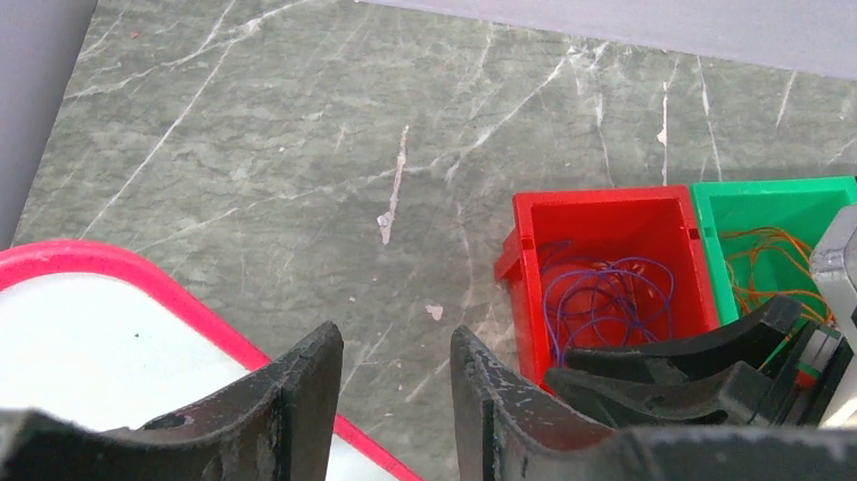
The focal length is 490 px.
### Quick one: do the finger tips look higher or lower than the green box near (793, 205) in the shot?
In the shot, the finger tips appear lower than the green box near (793, 205).

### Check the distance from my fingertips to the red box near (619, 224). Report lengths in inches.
roughly 10.5 in

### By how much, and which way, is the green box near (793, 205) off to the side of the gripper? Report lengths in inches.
About 10.8 in to the right, I think.

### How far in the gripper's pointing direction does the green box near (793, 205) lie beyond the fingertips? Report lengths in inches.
7.1 in forward.

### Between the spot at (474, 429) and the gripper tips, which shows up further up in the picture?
In the picture, the gripper tips appear further up.

